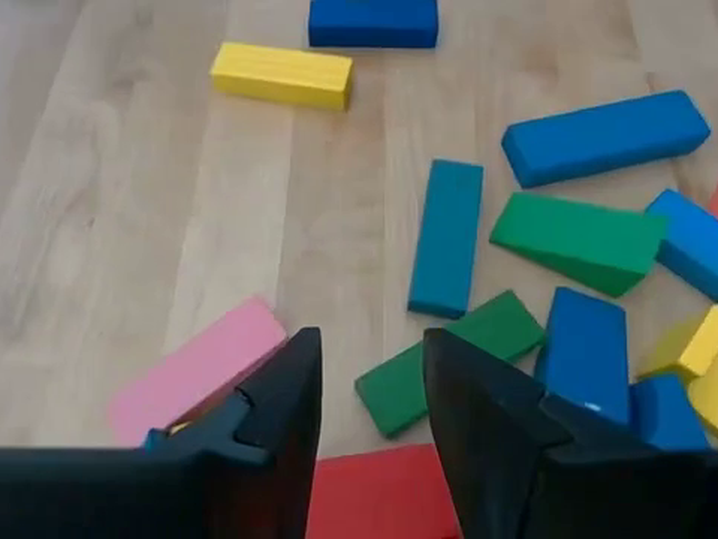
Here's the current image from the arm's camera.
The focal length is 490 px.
Operator: How far into the scene is the pink block located at (195,373), counting from the camera in metres? Roughly is fine. Reply in plain English.
Robot: Somewhere near 0.18 m.
Operator: Less than 0.08 m from the camera: is that where the green block located at (397,393) is? (yes/no)
Robot: No.
Operator: How much distance separates the camera from the red block located at (383,494) in metres? Roughly is fine. Reply in plain English.
Robot: 0.16 m from the camera.
Operator: How far back from the lens is the spot at (455,488) in metres? Roughly is fine. Reply in plain English.
Robot: Estimated at 0.09 m.
Operator: Find which of the spot at (237,397) and the spot at (138,346) lies farther from the camera. Reply in plain English.
Robot: The spot at (138,346), by depth.
Operator: Can you tell how far the spot at (633,107) is from the camera in metres? Roughly is fine. Reply in plain English.
Robot: The camera is 0.24 m from the spot at (633,107).
Operator: What is the depth value of the spot at (328,132) in metres? Roughly is fine. Reply in plain English.
Robot: It's about 0.25 m away.
